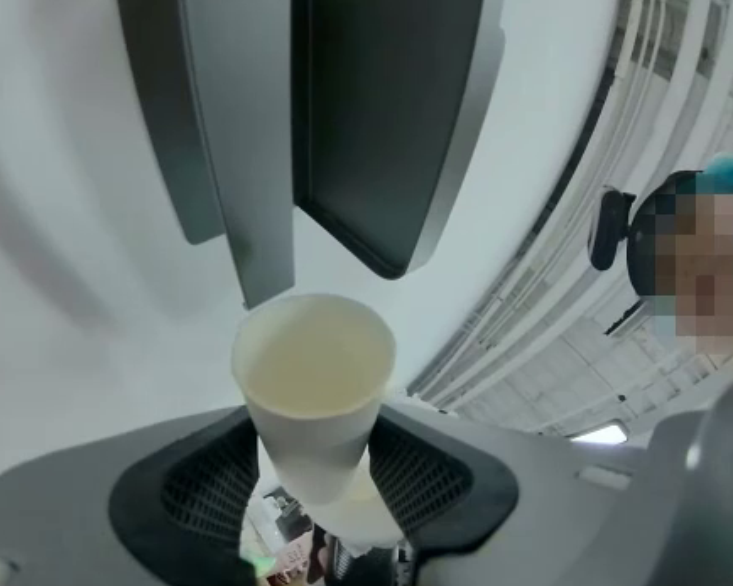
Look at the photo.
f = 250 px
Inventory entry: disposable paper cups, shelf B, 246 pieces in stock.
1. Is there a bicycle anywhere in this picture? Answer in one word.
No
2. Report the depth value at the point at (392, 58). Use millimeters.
76
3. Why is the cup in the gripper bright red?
It isn't red; it's white.
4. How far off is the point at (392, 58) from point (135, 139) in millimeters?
119
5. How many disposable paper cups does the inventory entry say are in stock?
The entry lists 246 pieces in stock.
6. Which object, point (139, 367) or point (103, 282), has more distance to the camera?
point (139, 367)
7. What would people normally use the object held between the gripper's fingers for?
It is a cup, normally used for holding a drink.
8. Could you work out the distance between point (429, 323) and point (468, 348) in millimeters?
1640
